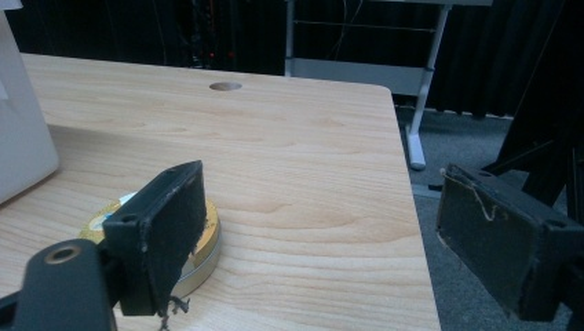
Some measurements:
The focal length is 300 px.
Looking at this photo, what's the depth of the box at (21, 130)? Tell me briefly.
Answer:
Measured from the camera, the box at (21, 130) is 0.204 metres away.
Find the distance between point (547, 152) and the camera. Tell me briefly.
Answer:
Point (547, 152) has a depth from the camera of 1.076 metres.
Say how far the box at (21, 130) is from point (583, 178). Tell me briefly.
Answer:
The direct distance between the box at (21, 130) and point (583, 178) works out to 1.335 metres.
